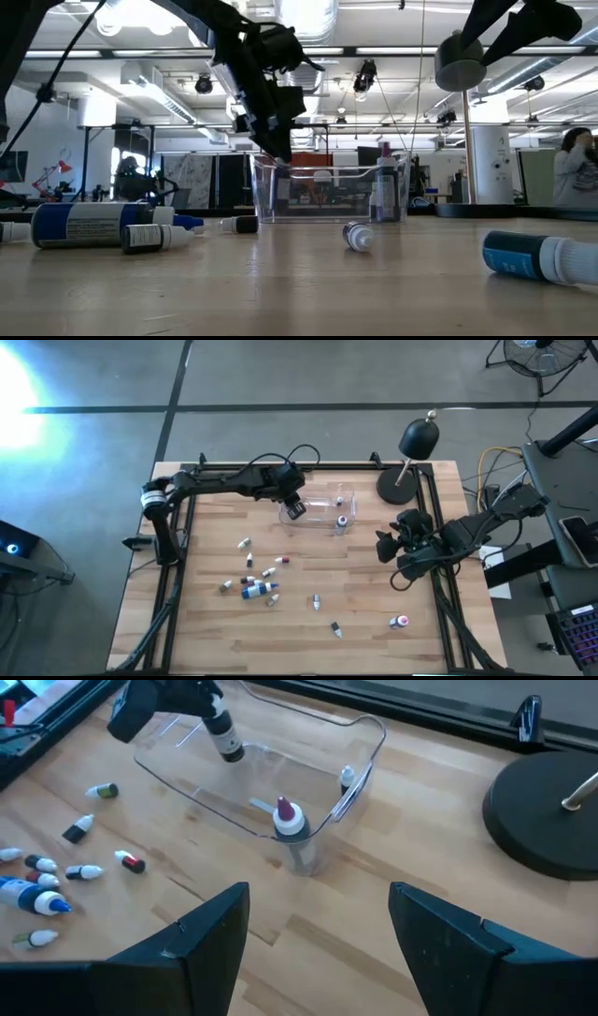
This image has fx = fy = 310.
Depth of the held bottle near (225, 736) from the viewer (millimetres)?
399
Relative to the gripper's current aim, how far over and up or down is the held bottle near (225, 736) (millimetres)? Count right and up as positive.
(-105, 51)
